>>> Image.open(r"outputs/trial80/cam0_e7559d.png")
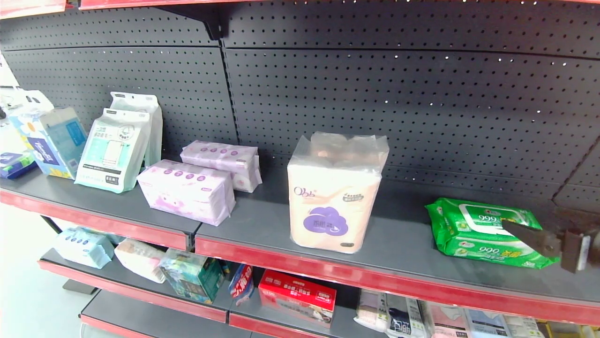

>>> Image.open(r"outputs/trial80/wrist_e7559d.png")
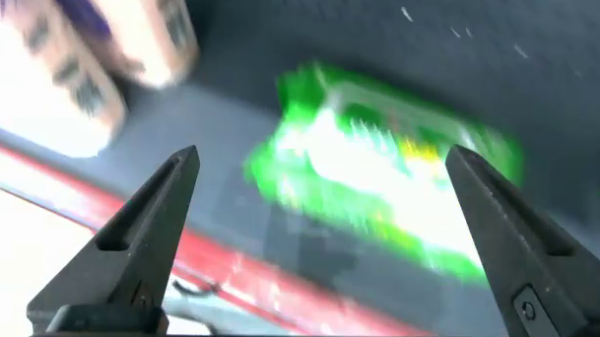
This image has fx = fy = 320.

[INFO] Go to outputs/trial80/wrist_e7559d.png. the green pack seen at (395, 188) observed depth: 238 mm
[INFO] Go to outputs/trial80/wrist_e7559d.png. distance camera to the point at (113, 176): 314 mm
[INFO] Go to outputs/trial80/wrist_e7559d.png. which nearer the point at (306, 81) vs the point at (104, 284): the point at (104, 284)
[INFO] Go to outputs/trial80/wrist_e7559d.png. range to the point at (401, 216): 237 mm
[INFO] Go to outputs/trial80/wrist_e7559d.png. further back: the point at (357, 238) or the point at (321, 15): the point at (321, 15)
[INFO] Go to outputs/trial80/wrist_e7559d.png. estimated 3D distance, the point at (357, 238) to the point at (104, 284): 251 mm
